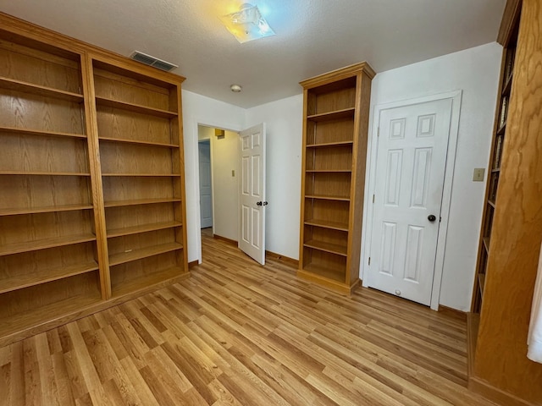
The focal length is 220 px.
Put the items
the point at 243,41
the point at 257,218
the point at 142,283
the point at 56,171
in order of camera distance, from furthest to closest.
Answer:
the point at 257,218 → the point at 142,283 → the point at 56,171 → the point at 243,41

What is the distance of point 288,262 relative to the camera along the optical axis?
10.9ft

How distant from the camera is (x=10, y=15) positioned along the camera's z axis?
155cm

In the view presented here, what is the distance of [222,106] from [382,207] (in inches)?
101

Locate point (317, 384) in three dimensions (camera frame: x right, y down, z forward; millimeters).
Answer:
(290, 1142, 1407)

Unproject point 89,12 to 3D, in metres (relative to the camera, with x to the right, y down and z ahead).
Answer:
(-1.23, -1.29, 1.51)

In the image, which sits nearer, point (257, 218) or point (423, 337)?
point (423, 337)

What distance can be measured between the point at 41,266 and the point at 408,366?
3.13 meters

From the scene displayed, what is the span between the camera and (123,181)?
2.43 meters

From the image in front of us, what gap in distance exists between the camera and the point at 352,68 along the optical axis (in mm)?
2188

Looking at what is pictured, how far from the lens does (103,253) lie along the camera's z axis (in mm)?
2119

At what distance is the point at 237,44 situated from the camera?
1.86 metres

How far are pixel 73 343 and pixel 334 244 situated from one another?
2.63m

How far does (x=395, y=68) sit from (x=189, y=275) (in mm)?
3238

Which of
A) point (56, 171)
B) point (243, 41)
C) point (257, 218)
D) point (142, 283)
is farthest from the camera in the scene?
point (257, 218)

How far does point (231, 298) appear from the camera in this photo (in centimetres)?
238

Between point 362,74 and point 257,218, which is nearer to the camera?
point 362,74

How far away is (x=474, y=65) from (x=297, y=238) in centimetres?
251

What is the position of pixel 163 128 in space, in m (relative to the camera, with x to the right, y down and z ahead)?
(-1.28, -0.88, 2.67)

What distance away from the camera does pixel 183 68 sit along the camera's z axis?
2.30m

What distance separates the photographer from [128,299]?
2289mm

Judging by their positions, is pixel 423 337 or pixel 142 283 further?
pixel 142 283

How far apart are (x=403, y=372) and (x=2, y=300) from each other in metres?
3.17
